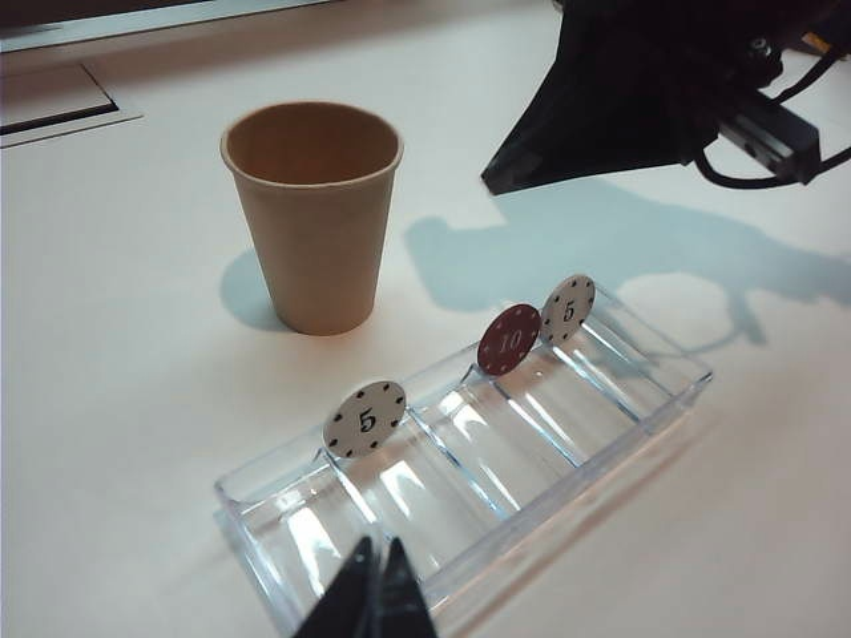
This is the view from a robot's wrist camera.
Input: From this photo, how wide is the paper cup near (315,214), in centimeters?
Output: Just about 6.5 cm.
